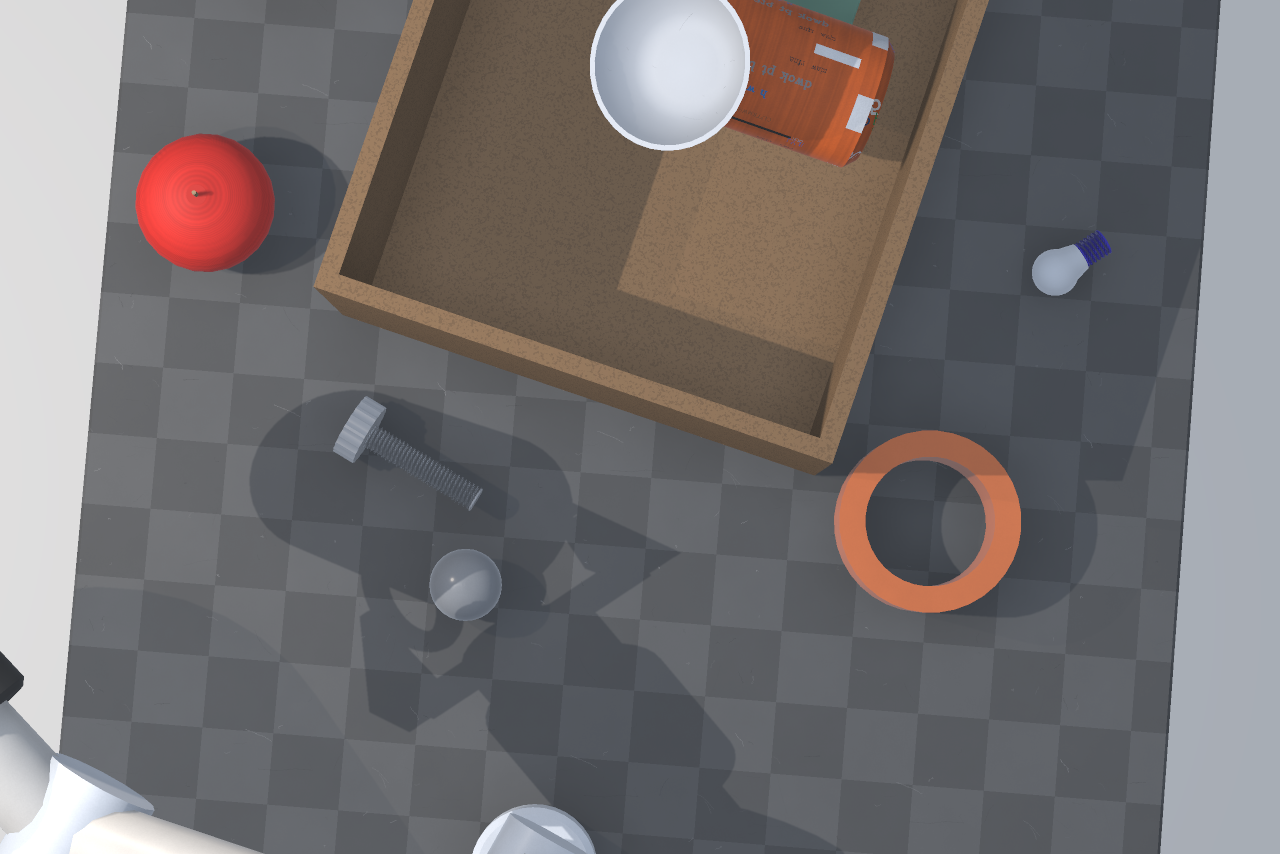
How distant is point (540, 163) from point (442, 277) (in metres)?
0.091

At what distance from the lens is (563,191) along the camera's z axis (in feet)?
6.105

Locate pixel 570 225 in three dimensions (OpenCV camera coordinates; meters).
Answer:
(-0.042, -0.121, 1.860)

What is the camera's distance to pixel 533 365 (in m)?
1.721

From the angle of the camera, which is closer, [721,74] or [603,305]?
[721,74]

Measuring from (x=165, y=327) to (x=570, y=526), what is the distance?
27.2 cm

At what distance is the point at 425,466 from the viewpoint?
182.9 centimetres

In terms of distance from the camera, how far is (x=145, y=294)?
1860 mm

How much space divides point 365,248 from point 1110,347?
453 mm

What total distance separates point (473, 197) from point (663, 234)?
0.117 metres

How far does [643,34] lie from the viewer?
1.743 m

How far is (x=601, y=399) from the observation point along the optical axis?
5.974ft

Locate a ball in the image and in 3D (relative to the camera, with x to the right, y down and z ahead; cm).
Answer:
(465, 584), at (-10.2, 9.2, 180.8)

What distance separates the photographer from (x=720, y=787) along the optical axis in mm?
1844

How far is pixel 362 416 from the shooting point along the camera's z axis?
5.973ft

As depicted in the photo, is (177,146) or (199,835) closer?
(199,835)

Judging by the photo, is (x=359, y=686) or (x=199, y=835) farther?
(x=359, y=686)

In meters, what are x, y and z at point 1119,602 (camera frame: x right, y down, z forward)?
(0.288, 0.105, 1.851)
